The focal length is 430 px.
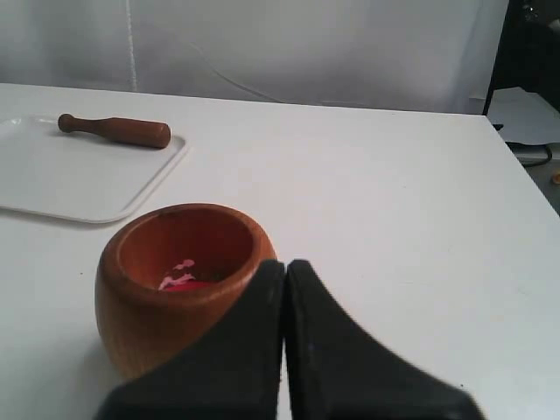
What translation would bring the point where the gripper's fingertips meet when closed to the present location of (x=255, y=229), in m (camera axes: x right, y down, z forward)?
(-0.016, -0.010, 0.155)

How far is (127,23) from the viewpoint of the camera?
0.730 m

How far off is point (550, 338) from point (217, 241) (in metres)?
0.264

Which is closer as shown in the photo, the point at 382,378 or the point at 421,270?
the point at 382,378

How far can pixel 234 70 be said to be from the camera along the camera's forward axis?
2.512ft

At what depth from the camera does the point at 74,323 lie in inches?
12.82

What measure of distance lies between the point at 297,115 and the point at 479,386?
0.466m

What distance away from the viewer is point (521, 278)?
386mm

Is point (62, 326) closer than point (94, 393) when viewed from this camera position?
No

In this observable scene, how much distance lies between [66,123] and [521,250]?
558 millimetres

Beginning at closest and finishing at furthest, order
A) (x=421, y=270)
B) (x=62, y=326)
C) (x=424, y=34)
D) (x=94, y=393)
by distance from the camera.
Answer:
(x=94, y=393) → (x=62, y=326) → (x=421, y=270) → (x=424, y=34)

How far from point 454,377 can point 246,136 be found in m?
0.401

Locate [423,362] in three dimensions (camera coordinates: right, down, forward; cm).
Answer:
(10.2, 12.1, 30.9)

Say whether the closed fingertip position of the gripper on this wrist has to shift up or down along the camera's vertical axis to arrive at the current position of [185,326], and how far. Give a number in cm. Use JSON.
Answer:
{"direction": "down", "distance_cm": 3.3}

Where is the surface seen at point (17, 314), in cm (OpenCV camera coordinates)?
(-19.8, 9.3, 33.0)

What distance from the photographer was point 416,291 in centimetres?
36.7

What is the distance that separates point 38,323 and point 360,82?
0.606m

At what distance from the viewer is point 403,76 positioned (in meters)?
0.734

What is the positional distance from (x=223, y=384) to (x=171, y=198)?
0.426 m

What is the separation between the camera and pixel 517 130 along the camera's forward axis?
0.987 m

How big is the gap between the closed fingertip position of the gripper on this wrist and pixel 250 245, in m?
0.149

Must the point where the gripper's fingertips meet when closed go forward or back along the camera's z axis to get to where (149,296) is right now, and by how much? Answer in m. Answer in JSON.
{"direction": "forward", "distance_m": 0.097}

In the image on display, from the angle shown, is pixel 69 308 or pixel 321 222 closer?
pixel 69 308

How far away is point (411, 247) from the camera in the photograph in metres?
0.416

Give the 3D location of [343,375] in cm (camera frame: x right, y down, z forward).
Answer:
(0.9, 2.6, 6.2)

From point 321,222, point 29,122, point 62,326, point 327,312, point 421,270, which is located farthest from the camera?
point 29,122

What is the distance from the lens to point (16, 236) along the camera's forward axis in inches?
15.93
